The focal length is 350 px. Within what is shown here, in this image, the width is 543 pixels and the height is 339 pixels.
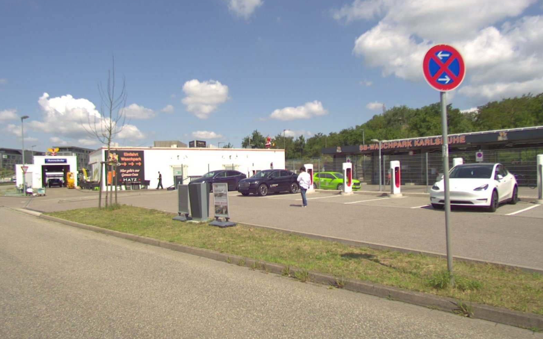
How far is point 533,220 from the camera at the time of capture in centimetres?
1031

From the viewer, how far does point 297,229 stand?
9.15 m

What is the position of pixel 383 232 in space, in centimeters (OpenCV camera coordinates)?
(272, 151, 872)

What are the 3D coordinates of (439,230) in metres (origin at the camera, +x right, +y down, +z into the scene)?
(4.23, 1.51, 9.12)

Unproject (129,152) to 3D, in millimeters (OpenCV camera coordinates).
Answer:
(-15022, -1755, 35618)

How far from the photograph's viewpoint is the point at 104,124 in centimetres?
1366

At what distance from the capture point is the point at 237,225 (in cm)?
953

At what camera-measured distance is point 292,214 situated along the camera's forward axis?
12546 millimetres

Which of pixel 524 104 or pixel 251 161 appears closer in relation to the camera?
pixel 251 161

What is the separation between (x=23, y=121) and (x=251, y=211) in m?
29.4

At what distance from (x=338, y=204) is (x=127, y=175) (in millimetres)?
26683

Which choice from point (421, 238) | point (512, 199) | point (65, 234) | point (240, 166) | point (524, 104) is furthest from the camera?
point (524, 104)

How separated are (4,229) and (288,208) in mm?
10601

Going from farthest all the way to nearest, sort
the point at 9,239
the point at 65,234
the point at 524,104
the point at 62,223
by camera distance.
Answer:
the point at 524,104 → the point at 62,223 → the point at 65,234 → the point at 9,239

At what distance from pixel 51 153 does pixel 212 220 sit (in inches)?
2263

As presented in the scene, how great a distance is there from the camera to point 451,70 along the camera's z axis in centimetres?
451

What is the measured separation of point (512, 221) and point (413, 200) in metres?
6.52

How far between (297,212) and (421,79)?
9234mm

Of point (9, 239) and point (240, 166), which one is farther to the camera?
point (240, 166)

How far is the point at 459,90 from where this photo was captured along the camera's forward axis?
180 inches

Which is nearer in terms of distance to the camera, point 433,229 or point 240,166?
point 433,229

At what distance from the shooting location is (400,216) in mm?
11704

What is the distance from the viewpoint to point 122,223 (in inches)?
429
